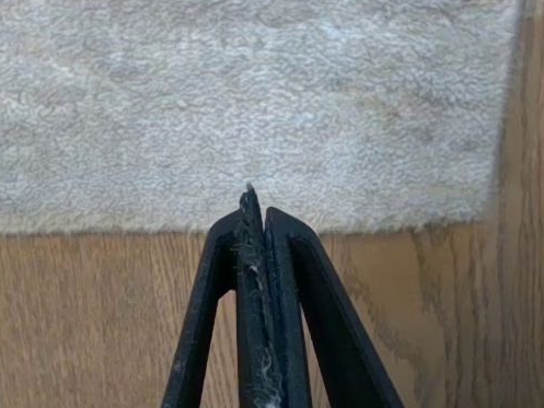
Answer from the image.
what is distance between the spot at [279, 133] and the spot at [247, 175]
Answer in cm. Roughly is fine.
3 centimetres.
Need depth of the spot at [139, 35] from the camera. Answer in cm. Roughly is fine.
44 centimetres.
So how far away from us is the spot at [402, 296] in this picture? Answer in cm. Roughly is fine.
52 centimetres.
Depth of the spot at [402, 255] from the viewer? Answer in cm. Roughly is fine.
51 centimetres.
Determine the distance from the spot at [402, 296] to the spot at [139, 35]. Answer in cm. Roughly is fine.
26 centimetres.
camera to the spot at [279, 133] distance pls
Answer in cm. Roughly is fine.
45 centimetres.
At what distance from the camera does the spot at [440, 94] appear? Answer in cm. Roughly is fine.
45 centimetres.
